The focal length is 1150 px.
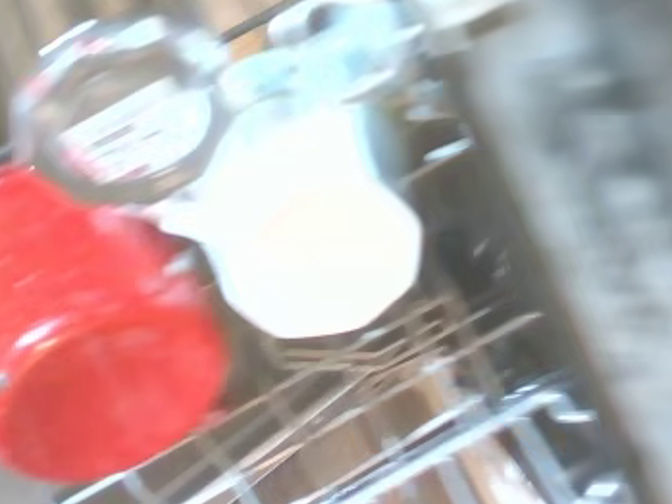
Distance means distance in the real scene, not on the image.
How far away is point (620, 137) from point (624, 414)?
0.071 meters

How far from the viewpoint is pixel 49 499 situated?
0.508 metres

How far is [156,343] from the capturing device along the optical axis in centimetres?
39.2

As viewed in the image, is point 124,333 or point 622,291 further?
point 124,333

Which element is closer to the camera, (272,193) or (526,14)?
(526,14)

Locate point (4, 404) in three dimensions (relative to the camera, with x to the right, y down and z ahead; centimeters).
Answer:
(-10.3, 4.8, 38.1)

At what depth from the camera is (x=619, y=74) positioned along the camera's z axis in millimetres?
270

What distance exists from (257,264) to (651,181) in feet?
0.466

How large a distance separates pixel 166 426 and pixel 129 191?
3.41 inches

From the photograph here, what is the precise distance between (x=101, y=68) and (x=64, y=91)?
1.3 centimetres

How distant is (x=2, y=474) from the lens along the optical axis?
20.04 inches

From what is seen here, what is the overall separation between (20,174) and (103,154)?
0.207 feet

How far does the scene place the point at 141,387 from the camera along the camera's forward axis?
0.398 m

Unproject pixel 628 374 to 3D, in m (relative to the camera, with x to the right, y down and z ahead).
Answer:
(0.074, 0.031, 0.287)

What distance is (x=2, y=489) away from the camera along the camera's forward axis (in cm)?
51.0

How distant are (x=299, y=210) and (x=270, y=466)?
17.8 cm

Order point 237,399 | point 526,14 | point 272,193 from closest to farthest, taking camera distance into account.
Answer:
point 526,14 < point 272,193 < point 237,399

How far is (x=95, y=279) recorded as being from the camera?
390mm

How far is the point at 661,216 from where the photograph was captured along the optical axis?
0.278 metres

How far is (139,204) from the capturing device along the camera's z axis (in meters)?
0.377

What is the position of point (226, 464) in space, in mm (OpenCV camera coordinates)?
(-47, 91, 510)

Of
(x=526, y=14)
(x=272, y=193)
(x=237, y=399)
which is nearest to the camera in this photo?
(x=526, y=14)
